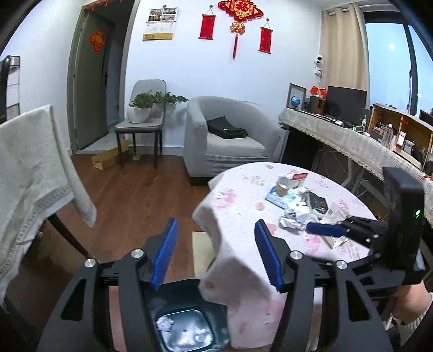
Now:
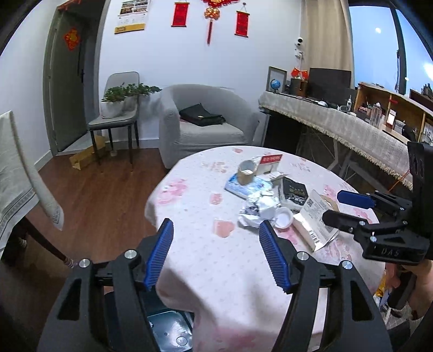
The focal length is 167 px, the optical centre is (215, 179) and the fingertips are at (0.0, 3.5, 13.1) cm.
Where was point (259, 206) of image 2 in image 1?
[296, 213]
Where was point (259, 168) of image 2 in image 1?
[291, 183]
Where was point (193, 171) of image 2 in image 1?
[238, 183]
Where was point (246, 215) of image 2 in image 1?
[286, 219]
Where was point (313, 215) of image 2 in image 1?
[332, 222]
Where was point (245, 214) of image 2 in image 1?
[285, 218]
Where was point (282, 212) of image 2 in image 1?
[310, 218]
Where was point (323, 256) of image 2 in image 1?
[339, 252]
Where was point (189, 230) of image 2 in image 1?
[244, 229]
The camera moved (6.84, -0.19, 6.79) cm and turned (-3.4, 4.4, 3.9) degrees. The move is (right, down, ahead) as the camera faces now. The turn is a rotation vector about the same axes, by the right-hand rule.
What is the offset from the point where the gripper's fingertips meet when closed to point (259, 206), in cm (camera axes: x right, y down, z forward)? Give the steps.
In image 1: (296, 213)
Lens distortion: too large to triangulate
Estimated depth: about 21.2 cm
Right of the camera: about 5.9 cm
Down from the camera: about 3.6 cm
From the fingertips = (right, down, depth) - fingertips = (5.9, 3.6, 21.2) - (0.0, 3.5, 13.1) = (5.9, 0.1, 8.1) cm
Between the fingers? no
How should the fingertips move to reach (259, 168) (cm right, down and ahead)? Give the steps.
In image 1: (291, 183)
Lens distortion: too large to triangulate
Estimated depth: about 33.6 cm
Right of the camera: about 9.3 cm
Down from the camera: about -2.3 cm
From the fingertips = (right, down, depth) - fingertips = (9.3, -2.3, 33.6) - (0.0, 3.5, 13.1) = (9.3, -5.8, 20.5) cm
Between the fingers? no
